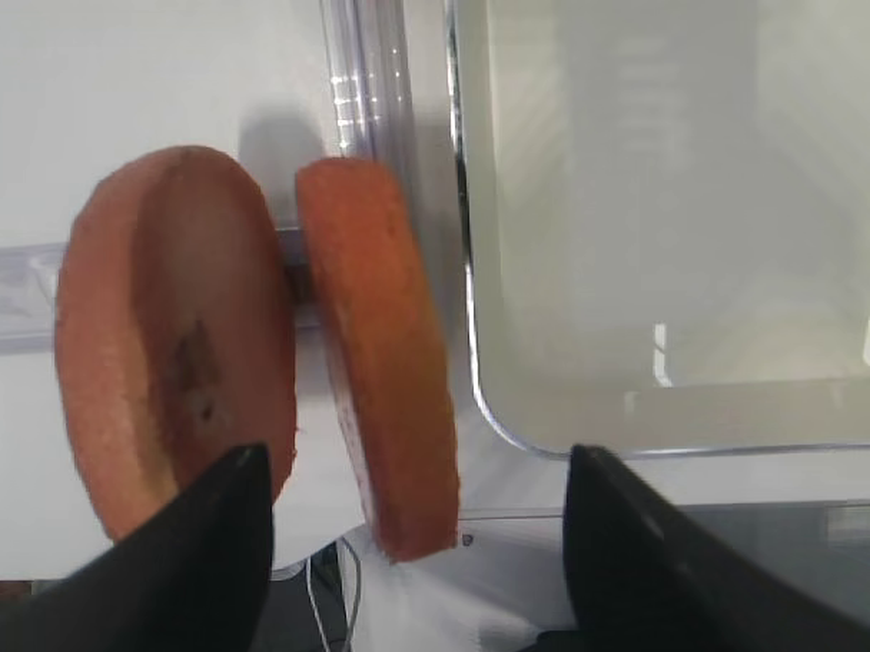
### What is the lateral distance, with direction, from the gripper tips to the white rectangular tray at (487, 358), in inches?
0.9 inches to the right

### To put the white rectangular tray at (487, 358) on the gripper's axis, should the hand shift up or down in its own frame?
down

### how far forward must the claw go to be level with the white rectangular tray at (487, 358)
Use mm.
97 millimetres

